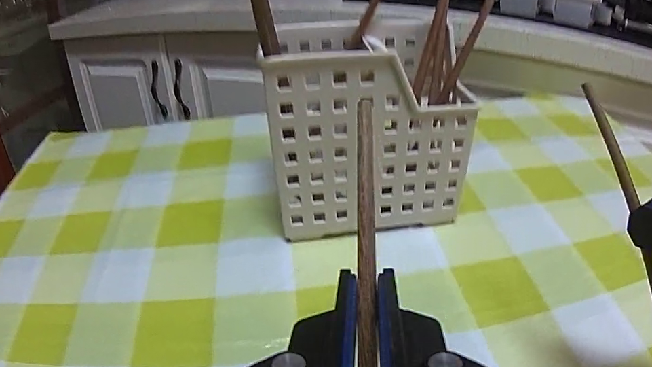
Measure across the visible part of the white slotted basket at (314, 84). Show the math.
True span ≈ 14.1 cm
Edge pixels: (270, 135), (477, 111)
Span in the image = √((477 − 270)² + (135 − 111)²) = 208 px
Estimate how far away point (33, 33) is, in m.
0.860
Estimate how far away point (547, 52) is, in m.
0.549
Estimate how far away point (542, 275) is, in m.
0.294
